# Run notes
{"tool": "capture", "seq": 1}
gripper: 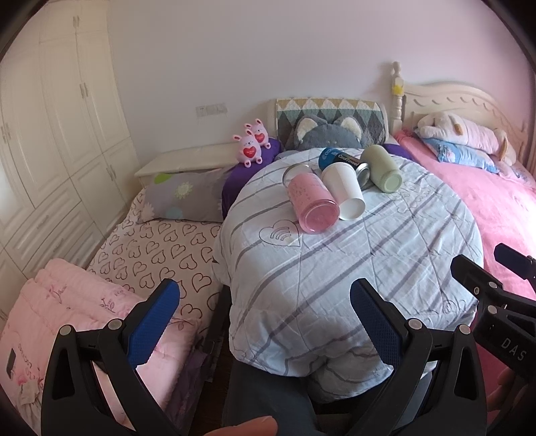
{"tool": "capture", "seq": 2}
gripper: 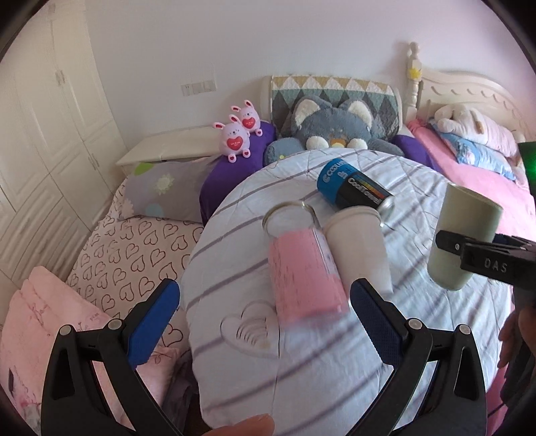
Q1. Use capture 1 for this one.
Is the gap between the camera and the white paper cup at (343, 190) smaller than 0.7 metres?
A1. yes

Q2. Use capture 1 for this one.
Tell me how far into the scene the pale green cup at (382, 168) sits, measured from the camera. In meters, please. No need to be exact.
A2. 0.38 metres

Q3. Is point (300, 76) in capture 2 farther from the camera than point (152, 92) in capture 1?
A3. no

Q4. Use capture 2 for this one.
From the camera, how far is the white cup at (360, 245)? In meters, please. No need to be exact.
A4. 0.19 metres

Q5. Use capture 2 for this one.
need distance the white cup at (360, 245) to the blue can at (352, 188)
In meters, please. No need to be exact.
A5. 0.10 metres

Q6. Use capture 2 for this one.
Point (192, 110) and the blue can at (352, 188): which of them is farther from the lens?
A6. point (192, 110)

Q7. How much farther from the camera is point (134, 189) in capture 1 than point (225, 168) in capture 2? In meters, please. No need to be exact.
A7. 1.10 metres

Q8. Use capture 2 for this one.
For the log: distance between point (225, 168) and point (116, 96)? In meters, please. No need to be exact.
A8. 1.51 metres

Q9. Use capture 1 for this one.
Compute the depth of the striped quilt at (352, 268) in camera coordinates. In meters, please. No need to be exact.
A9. 0.27 metres

